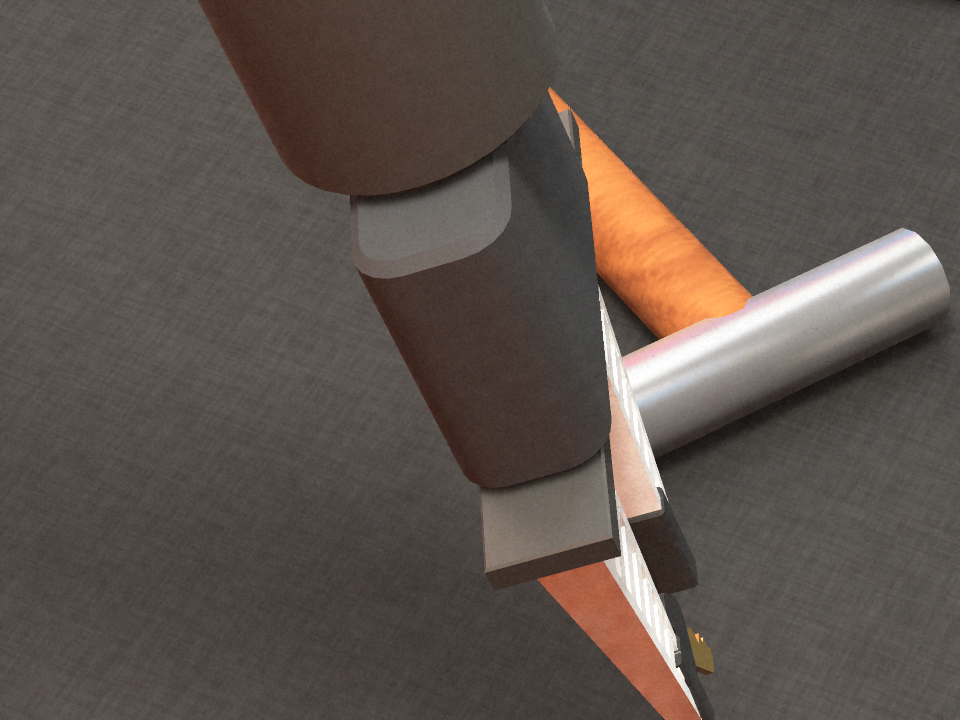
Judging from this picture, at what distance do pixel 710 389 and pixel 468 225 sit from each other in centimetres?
28.3

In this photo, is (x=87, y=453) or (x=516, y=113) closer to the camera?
(x=516, y=113)

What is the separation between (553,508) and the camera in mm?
618

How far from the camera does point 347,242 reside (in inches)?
36.54

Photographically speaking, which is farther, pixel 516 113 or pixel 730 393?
pixel 730 393

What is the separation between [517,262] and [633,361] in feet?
0.896

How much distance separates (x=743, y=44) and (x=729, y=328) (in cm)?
14.1

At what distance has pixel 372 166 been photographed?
59.0cm

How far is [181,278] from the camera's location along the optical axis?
3.015ft

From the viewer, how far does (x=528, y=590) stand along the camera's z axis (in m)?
0.844

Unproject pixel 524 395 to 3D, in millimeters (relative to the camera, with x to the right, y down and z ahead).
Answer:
(8, 6, 607)

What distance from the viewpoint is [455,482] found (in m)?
0.868

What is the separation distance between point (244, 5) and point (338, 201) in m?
0.370

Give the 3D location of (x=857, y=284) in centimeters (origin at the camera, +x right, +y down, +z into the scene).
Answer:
(9.5, -1.9, 87.9)

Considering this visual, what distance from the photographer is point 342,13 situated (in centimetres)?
56.6

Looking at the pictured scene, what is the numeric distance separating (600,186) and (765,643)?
0.140m

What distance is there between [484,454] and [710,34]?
39.0 cm

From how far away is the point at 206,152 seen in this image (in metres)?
0.953

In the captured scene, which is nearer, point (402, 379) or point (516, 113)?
point (516, 113)

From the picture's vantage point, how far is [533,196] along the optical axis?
61.1 cm

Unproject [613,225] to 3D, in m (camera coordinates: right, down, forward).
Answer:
(0.034, -0.035, 0.899)
